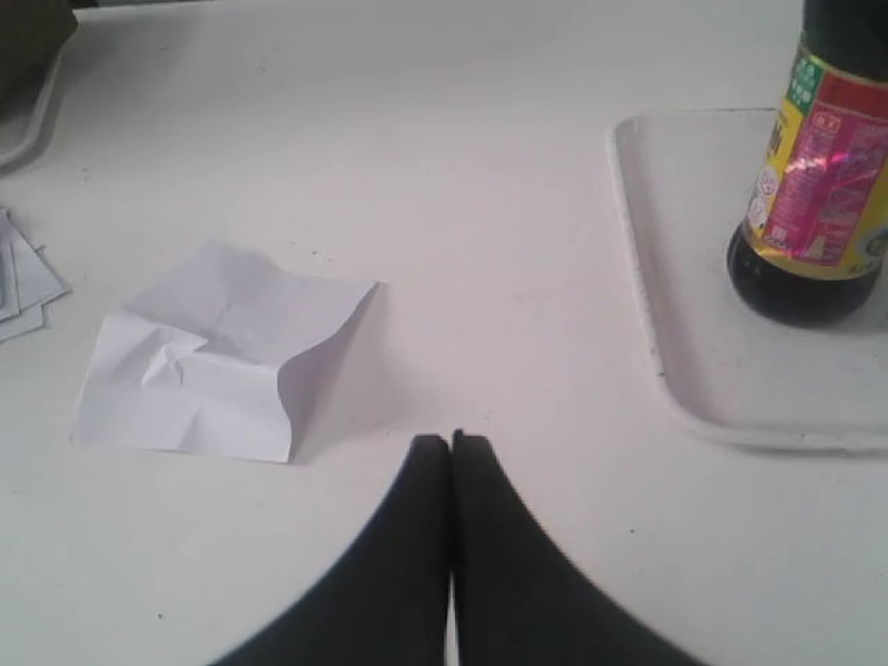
Gust hitting the tray @ (747, 380) on its centre-facing side: would it move left or right in the photo?
Answer:
right
If you covered the right half of this photo with your hand, would most of the white paper @ (208, 364) still be visible?
Answer:
yes
